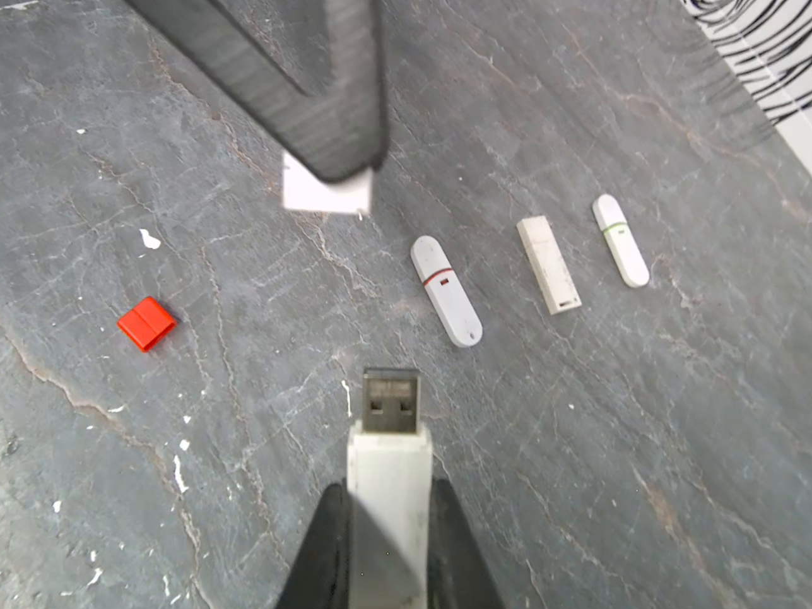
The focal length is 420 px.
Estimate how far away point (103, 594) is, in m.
0.152
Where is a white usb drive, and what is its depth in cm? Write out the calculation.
Pixel: (451, 303)
Edge pixels: (419, 238), (472, 345)
Span in pixels = √((472 - 419)² + (345 - 238)²) = 119 px
Physical span ≈ 6.0 cm
Distance from the camera = focal length · physical span / span in pixels = 420 · 6.0 / 119 = 21.2 cm
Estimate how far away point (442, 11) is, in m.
0.319
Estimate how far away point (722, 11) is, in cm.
43.5
